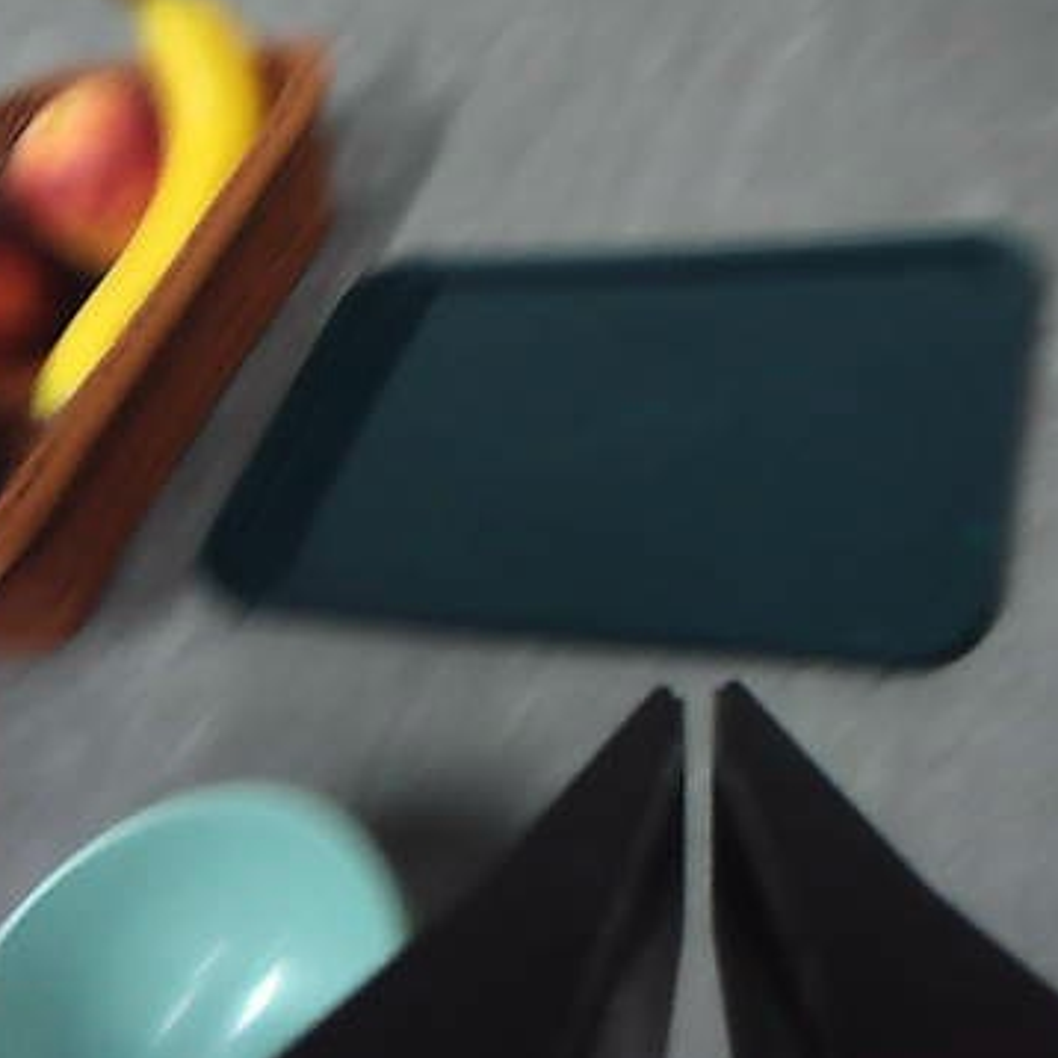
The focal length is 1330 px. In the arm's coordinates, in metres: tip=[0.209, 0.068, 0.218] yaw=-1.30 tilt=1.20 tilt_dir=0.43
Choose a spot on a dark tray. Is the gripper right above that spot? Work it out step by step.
Dark tray: at (654, 447)
Where the gripper would land: below the image
Gap right in the image ≈ -0.082 m
Gap up in the image ≈ 0.226 m
Image right, in the arm's axes = (cos(yaw), sin(yaw)) = (cos(-1.30), sin(-1.30)) = (0.267, -0.964)
Image up, in the arm's axes = (-sin(yaw), cos(yaw)) = (0.964, 0.267)
Move = gap right · image right + gap up · image up = -0.082 · (0.267, -0.964) + 0.226 · (0.964, 0.267) = (0.196, 0.139) m
New position = tip + move = (0.209, 0.068) + (0.196, 0.139) = (0.405, 0.207) m
Length of the move = √(0.196² + 0.139²) = 0.240 m
Lined up (within 0.02 m)? 0.240 ≥ 0.02, so no
